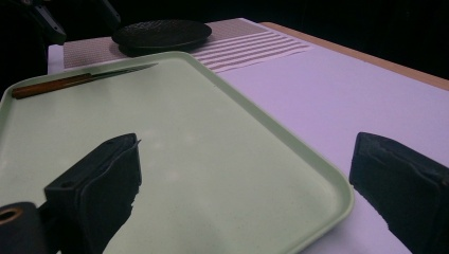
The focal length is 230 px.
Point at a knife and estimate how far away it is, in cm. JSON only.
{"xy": [23, 92], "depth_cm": 30.8}
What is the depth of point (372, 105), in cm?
29.8
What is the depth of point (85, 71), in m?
0.365
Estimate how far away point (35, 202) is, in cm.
18.0
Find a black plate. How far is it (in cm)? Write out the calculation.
Position in the image: (168, 34)
Edge pixels: (113, 34), (210, 34)
Size in the image = 210 − 113 = 97 px
True size ≈ 20.8 cm
Depth = focal length × true size / size in the image = 230 × 20.8 / 97 = 49.3 cm
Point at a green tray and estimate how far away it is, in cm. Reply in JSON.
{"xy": [241, 194], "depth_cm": 18.5}
